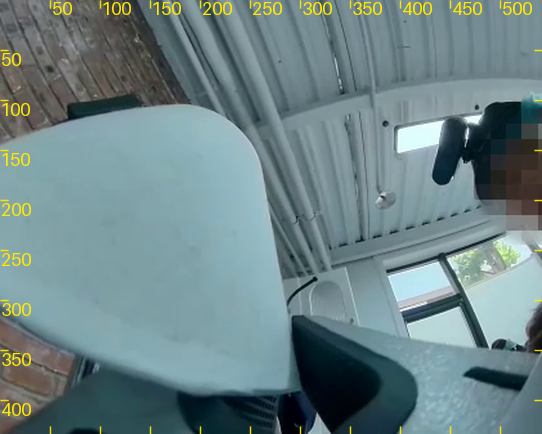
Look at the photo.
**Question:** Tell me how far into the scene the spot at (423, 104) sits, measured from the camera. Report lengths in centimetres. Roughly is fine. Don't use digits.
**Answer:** One hundred twenty-five centimetres.

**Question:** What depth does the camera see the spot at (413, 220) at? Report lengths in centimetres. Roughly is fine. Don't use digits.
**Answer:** Two hundred twenty-one centimetres.

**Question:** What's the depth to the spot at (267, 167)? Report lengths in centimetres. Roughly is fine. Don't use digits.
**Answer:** One hundred thirty-two centimetres.

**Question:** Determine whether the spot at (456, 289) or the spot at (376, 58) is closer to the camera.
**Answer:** The spot at (376, 58).

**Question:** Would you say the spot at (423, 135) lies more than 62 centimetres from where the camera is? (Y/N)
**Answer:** Y.

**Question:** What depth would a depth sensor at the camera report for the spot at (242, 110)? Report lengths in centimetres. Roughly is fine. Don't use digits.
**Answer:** One hundred eight centimetres.

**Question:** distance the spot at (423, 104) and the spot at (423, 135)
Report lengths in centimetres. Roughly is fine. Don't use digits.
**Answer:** Forty-eight centimetres.

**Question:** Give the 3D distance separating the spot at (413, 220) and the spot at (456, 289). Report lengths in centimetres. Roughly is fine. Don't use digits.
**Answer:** One hundred eleven centimetres.

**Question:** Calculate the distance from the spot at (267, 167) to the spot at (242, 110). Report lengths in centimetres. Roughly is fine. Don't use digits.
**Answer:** Forty centimetres.

